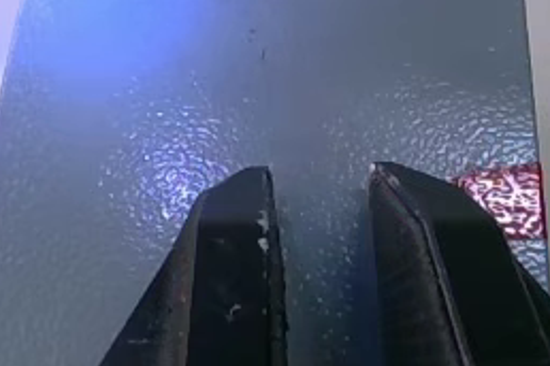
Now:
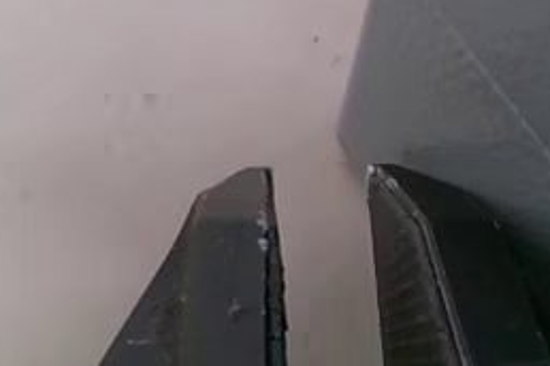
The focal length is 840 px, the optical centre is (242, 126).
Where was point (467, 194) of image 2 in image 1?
on the gripper
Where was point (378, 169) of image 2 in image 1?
on the gripper
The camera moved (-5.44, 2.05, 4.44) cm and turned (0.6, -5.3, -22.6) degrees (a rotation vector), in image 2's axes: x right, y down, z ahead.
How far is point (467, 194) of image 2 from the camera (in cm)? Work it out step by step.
Match in image 1: it moves with the camera, so can't triangulate
Depth ≈ 8.2 cm
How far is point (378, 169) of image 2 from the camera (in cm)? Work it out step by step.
Match in image 1: it moves with the camera, so can't triangulate
Depth ≈ 9.3 cm
